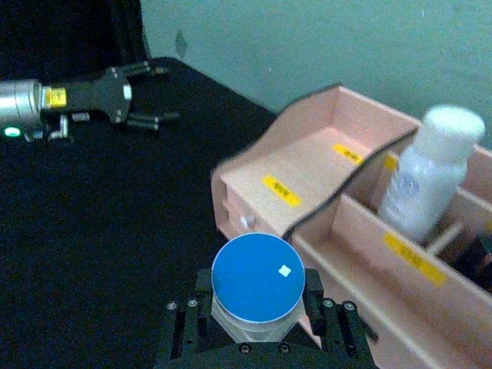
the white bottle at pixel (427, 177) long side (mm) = 101
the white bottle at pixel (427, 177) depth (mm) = 210
